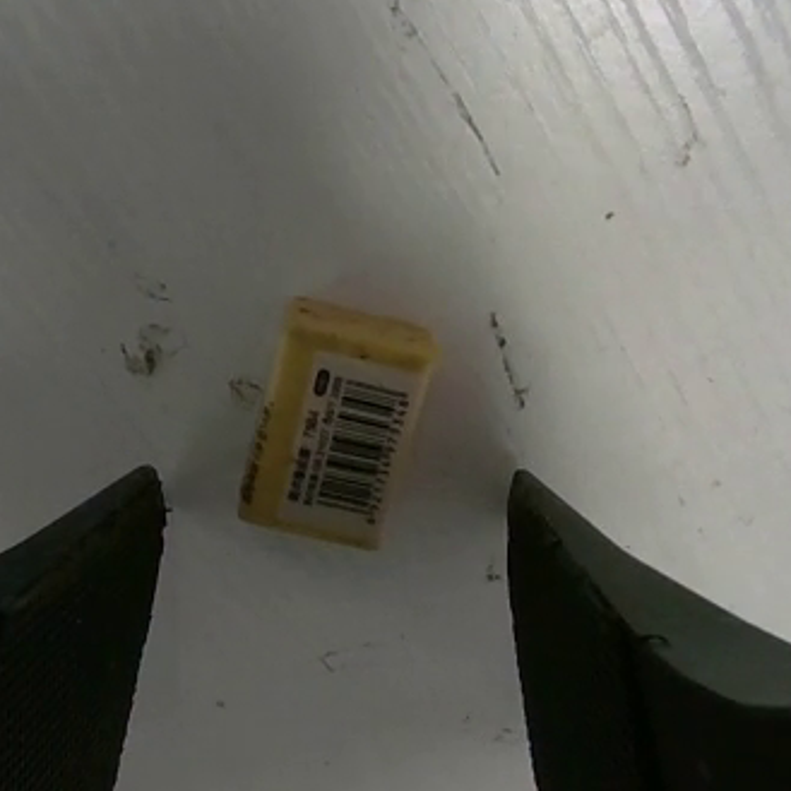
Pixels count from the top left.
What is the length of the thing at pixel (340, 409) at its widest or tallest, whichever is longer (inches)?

Approx. 1.3 in.

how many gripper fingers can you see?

two

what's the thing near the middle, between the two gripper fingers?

a small yellowish block with a label

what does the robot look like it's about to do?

pick up the small block

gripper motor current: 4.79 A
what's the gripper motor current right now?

the gripper motor current is 4.79 A.

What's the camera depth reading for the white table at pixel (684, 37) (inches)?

Approx. 4.9 in.

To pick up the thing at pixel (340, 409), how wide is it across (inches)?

Approx. 0.8 in.

